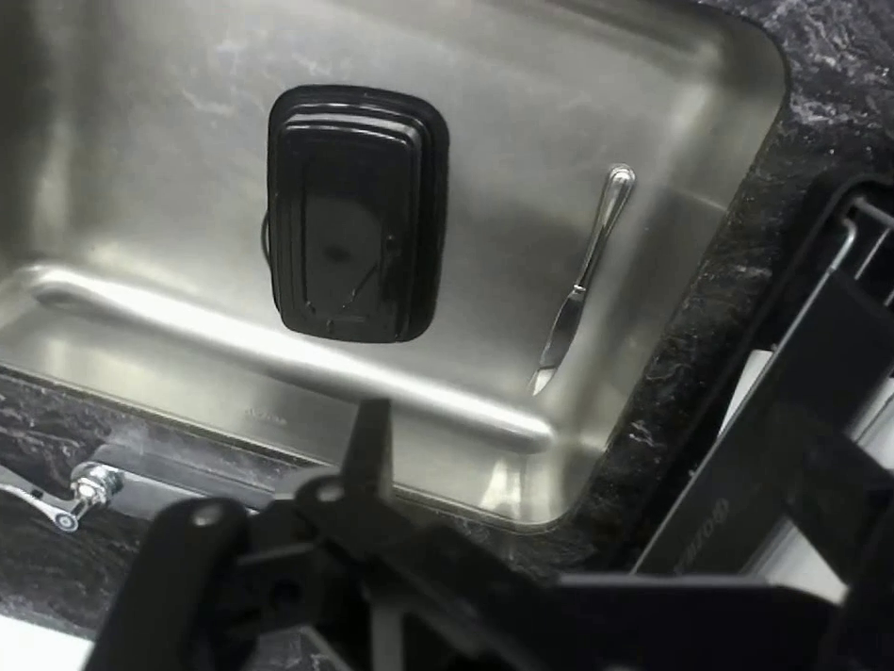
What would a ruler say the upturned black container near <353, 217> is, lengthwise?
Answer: around 21.9 centimeters
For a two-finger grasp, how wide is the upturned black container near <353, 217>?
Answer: around 15.1 centimeters
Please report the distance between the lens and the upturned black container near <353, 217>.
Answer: around 57.4 centimeters
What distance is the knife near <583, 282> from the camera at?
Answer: around 60.4 centimeters
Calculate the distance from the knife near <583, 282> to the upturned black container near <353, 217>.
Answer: around 20.5 centimeters
